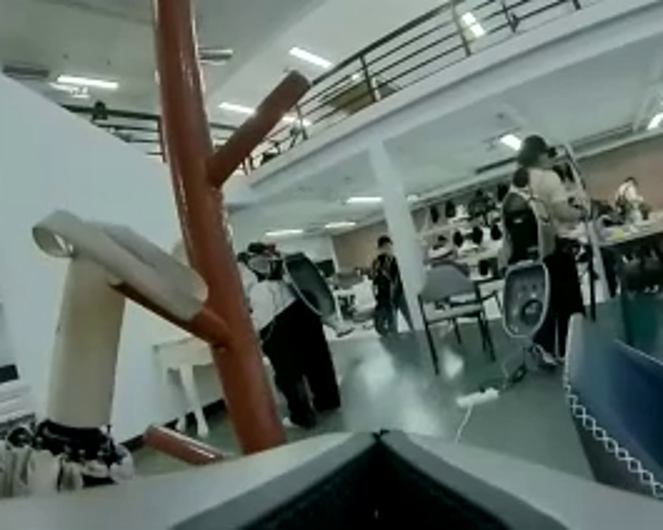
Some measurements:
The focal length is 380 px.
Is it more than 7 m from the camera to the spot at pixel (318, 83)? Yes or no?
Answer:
no
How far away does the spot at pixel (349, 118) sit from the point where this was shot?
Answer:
4.42 m
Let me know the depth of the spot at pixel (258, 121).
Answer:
0.25 m
